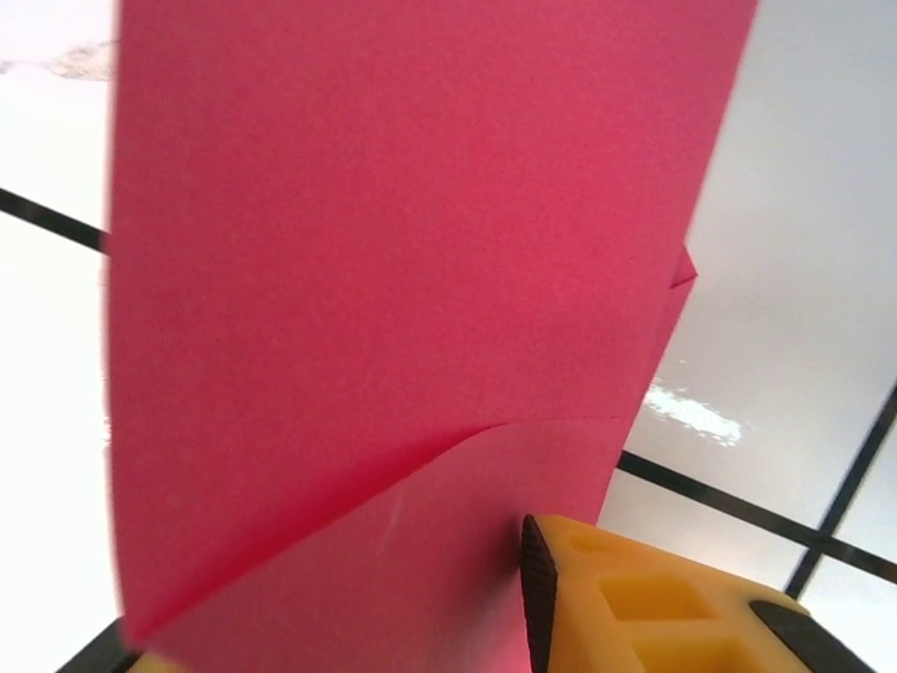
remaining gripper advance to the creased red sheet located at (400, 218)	28mm
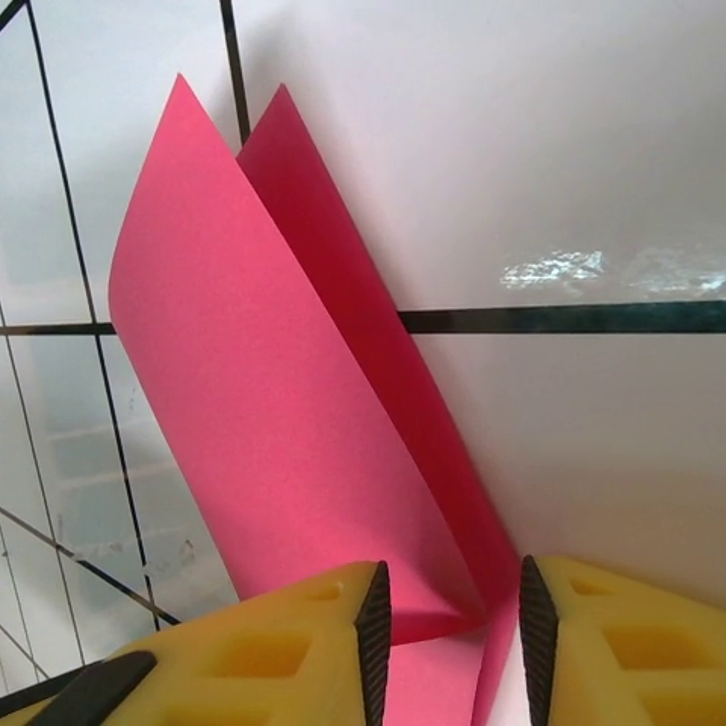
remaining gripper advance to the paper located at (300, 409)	31mm
